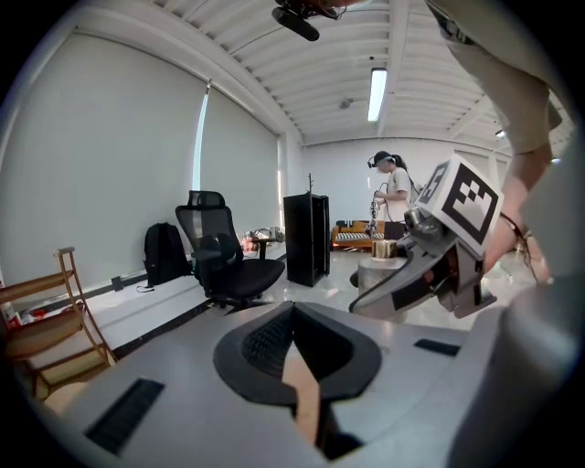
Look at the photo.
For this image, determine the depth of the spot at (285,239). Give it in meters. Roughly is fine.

Approximately 1.70 m

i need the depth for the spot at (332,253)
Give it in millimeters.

Approximately 2906 mm

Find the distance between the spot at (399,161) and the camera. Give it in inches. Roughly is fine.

Approximately 45 in

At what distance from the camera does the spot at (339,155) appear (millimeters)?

Approximately 3232 mm

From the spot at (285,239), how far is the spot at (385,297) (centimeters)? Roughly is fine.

Approximately 161 cm

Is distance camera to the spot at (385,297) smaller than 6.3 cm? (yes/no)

No

